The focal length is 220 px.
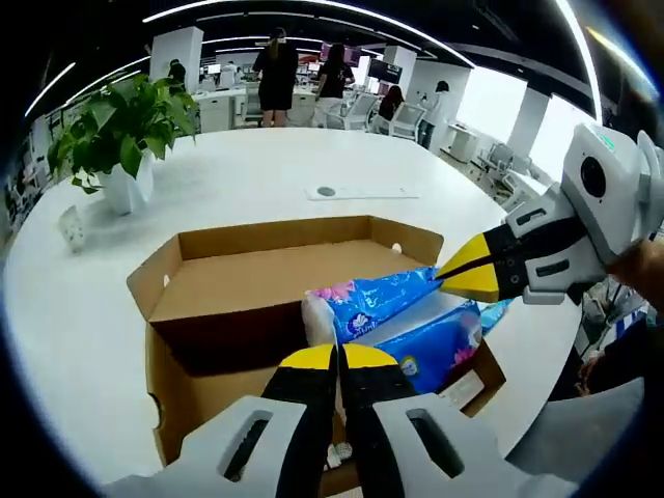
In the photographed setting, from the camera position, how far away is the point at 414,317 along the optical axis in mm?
141

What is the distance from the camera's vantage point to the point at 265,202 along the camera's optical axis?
415mm

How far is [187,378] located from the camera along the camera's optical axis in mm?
153

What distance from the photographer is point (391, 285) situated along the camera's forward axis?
15.8 centimetres

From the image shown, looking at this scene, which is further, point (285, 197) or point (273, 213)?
point (285, 197)

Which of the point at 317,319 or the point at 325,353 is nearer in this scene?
the point at 325,353

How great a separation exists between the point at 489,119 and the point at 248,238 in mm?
5592

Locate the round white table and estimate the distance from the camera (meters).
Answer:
[259, 156], 0.583 meters

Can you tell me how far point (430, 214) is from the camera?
498 millimetres

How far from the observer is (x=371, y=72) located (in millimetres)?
2759

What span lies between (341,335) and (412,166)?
2.451 feet

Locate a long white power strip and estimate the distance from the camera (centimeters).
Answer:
(363, 192), 50.9 centimeters

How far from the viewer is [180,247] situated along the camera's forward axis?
24.4 cm

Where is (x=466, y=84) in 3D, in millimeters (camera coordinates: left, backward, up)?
(-3197, -3680, 4078)

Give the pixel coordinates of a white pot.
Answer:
[127, 189]

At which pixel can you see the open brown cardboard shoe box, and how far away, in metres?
[259,280], 0.209 metres

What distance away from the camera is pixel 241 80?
12.229 ft

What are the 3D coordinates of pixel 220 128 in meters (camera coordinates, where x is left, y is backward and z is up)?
(1.593, -2.313, 1.586)

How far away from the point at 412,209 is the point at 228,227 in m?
0.40

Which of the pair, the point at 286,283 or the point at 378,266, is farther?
the point at 378,266

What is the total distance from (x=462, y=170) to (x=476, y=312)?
169.81 inches
